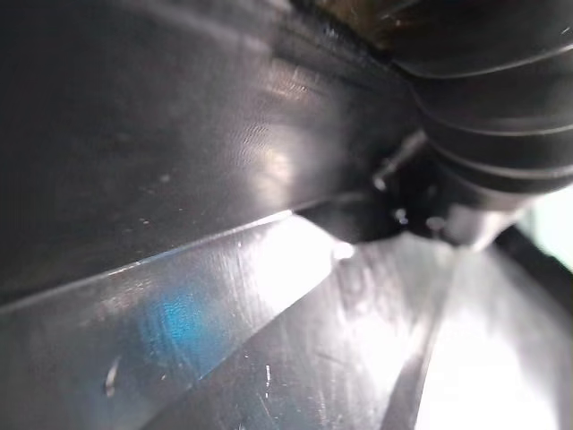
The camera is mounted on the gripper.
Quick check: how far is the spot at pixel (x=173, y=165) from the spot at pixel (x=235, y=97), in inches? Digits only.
0.8
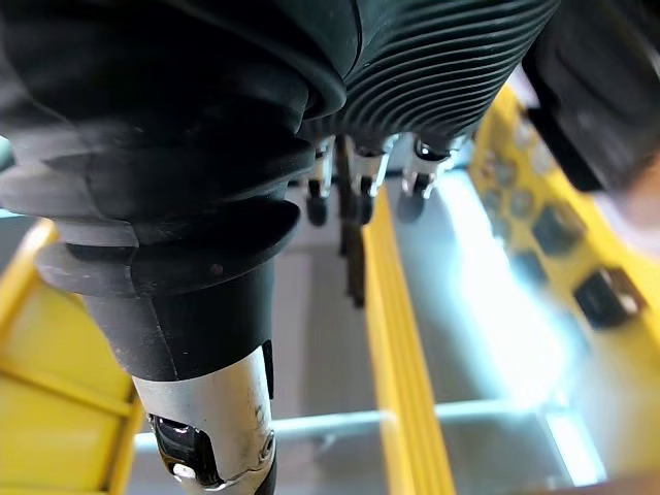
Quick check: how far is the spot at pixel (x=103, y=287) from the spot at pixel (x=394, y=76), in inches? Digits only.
3.5
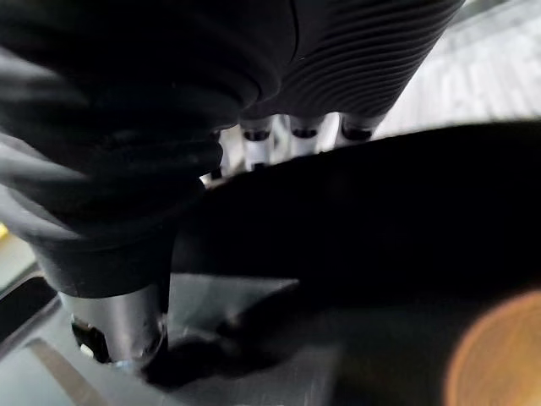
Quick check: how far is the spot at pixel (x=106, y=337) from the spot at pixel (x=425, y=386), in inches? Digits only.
3.6
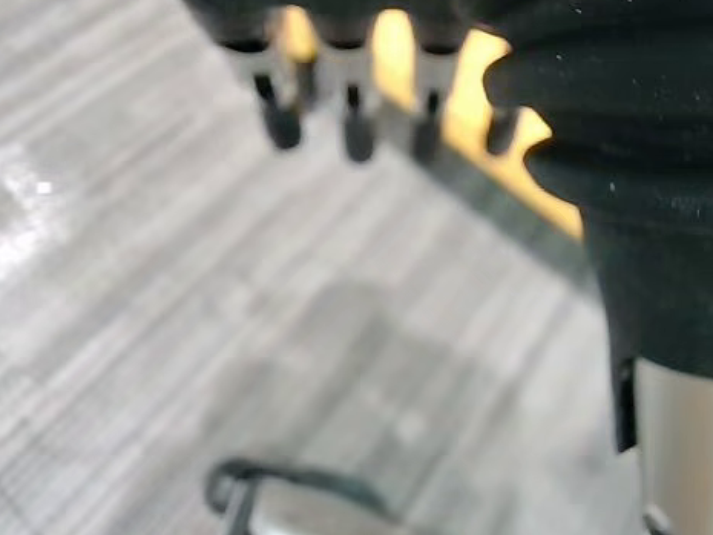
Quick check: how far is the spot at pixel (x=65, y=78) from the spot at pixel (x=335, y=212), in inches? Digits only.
15.6
